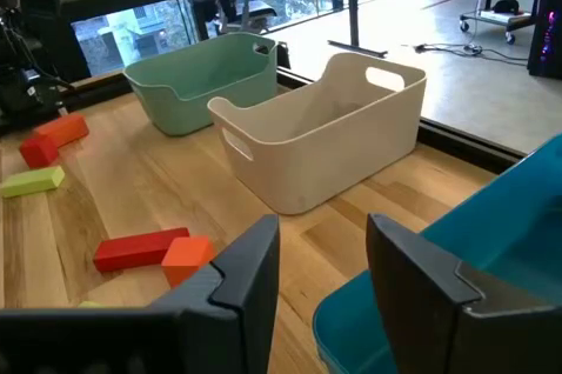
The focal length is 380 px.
Would moving the orange block seen at (191, 254) a bit to the right, as the camera sees it, bring it sideways closer to the yellow-green block seen at (39, 180)?
(a) yes
(b) no
-> (b) no
If the orange block seen at (191, 254) were shoved to the right across the picture, would it head toward the middle or the edge?
(a) the edge
(b) the middle
-> (b) the middle
For someone facing the lens head-on, which arm, right or left, would have to reach across their body to touch the red block seen at (135, 251)?
(a) left
(b) right
-> (a) left
To approach the yellow-green block seen at (39, 180) from its side facing away from the gripper, should you come in from the right or left, in the camera's view?
(a) left
(b) right
-> (a) left
